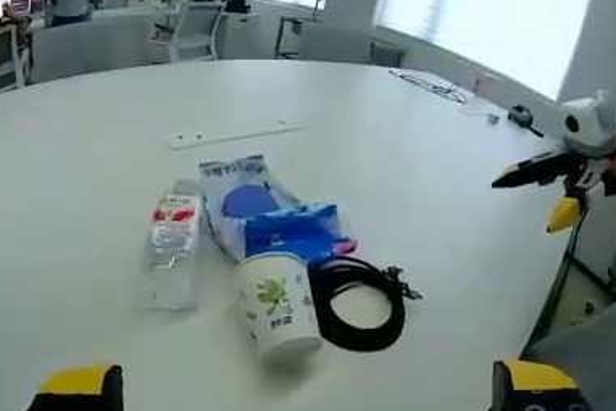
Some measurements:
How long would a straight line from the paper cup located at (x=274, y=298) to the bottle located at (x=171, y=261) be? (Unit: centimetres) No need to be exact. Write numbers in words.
ten centimetres

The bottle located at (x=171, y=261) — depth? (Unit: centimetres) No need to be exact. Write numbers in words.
twenty-eight centimetres

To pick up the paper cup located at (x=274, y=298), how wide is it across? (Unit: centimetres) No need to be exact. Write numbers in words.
six centimetres

